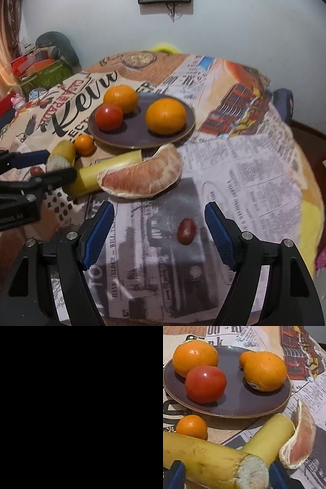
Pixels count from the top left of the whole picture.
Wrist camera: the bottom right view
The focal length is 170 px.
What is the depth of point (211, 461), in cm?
11.1
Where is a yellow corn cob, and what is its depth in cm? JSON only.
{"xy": [208, 463], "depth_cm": 11.1}
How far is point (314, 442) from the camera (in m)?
0.202
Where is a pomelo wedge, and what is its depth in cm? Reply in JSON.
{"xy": [301, 439], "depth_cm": 16.1}
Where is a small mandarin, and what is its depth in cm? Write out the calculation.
Position in the image: (192, 427)
Edges: (178, 422), (207, 429)
Apparent size = √((207 − 178)² + (429 − 422)²) = 30 px
Physical size ≈ 3.1 cm
Distance = focal length × physical size ÷ apparent size = 170 × 3.1 ÷ 30 = 17.6 cm
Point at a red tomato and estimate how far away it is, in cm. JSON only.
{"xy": [206, 384], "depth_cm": 18.6}
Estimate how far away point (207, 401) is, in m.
0.199
